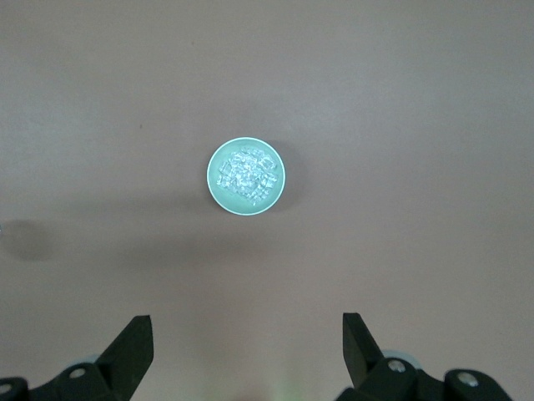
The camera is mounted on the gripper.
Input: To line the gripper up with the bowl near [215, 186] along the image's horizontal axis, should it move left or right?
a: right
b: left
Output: b: left
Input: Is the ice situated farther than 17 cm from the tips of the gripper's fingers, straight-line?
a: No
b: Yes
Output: b: Yes
